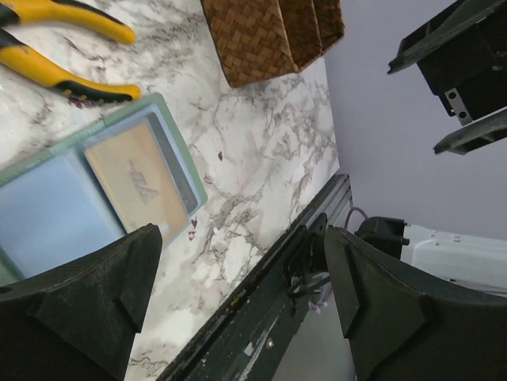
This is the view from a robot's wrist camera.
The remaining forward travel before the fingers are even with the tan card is 6.9 cm.
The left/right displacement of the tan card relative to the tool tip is 8.0 cm left.
